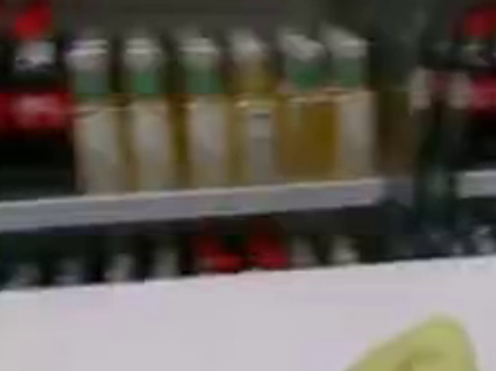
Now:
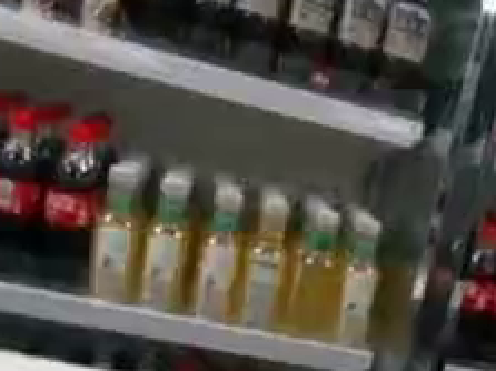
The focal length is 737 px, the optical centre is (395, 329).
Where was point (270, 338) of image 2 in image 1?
[277, 190]
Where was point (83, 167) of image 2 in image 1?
[38, 60]
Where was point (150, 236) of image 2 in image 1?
[130, 117]
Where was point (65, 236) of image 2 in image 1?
[46, 139]
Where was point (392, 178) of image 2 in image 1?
out of view
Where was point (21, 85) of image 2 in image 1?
out of view
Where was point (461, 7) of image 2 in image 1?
out of view
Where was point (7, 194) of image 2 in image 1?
out of view
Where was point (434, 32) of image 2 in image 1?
out of view
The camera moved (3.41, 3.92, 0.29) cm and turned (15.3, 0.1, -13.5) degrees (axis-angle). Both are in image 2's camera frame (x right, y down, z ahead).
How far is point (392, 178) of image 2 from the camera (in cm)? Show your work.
In image 1: out of view, so can't triangulate
Depth: about 120.4 cm
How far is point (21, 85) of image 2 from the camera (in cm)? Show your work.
In image 1: out of view, so can't triangulate
Depth: about 122.5 cm
